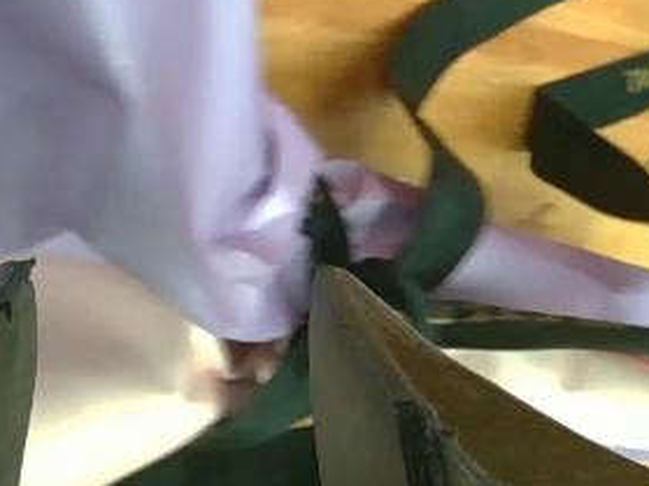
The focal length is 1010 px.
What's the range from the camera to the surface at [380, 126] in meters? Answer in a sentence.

The surface at [380, 126] has a depth from the camera of 0.339 m.

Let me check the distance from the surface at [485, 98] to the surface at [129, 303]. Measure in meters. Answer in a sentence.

Between the surface at [485, 98] and the surface at [129, 303], the distance is 0.192 m.

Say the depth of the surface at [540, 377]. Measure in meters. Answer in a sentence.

The surface at [540, 377] lies at roughly 0.260 m from the camera.

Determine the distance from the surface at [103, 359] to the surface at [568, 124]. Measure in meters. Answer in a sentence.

The actual distance between the surface at [103, 359] and the surface at [568, 124] is close to 0.233 m.

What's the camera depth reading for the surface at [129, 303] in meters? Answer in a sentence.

Seen from the camera, the surface at [129, 303] lies at a depth of 0.213 m.

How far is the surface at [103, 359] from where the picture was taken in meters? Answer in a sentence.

The surface at [103, 359] appears at a camera distance of 0.209 m.

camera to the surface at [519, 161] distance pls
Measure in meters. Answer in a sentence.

The depth at the surface at [519, 161] is 0.385 m.

